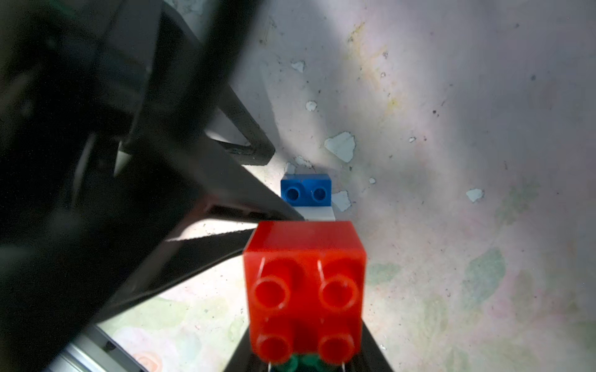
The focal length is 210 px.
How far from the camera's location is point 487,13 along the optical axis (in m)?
0.126

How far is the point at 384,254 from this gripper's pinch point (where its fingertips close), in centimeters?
9.2

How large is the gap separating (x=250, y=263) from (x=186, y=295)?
0.149m

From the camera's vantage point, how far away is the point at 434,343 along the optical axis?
0.589 feet

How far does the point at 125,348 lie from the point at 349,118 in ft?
0.849

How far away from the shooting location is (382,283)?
0.167 meters

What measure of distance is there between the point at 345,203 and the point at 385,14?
112 millimetres

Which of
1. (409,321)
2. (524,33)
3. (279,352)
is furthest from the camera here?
(409,321)

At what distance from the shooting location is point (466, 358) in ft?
0.600

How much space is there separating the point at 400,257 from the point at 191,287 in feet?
0.548

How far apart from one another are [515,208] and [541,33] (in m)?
0.105

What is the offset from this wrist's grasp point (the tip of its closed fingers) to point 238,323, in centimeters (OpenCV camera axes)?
(-5.2, 5.3, 8.1)

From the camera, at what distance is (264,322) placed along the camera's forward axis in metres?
0.062

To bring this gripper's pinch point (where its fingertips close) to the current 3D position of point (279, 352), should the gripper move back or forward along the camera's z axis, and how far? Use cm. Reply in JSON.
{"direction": "back", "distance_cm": 3.5}

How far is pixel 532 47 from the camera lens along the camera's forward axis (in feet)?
0.424

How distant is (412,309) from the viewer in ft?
0.564

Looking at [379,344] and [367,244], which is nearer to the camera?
[367,244]

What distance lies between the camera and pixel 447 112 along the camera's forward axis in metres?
0.138

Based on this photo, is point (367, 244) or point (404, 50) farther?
point (367, 244)

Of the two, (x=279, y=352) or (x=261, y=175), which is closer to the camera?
(x=279, y=352)

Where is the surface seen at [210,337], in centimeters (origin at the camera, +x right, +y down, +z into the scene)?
(-7.7, 11.8, 18.0)

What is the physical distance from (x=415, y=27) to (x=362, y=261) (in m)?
0.141

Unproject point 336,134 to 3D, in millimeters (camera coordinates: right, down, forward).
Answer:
(25, -35, 141)

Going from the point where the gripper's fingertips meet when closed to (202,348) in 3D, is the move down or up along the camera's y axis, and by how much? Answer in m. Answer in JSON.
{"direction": "down", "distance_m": 0.078}

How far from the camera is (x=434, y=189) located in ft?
0.490

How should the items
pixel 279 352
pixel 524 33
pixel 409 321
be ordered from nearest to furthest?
pixel 279 352 → pixel 524 33 → pixel 409 321

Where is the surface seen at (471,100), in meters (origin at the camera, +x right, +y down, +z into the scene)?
(0.111, -0.055, 0.136)
